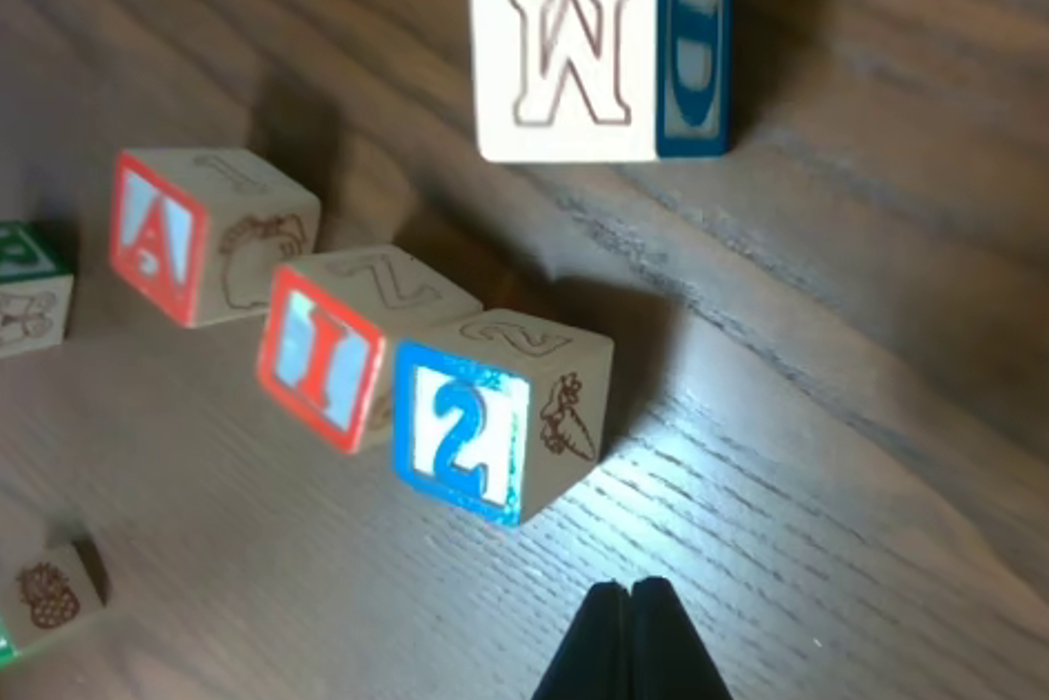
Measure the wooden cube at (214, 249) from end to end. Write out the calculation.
Real span ≈ 4.2 cm
Opposite edges: (214, 147), (214, 323)
Apparent span = 323 - 147 = 176 px
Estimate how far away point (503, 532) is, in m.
0.172
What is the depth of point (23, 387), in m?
0.265
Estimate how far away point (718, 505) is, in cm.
14.3
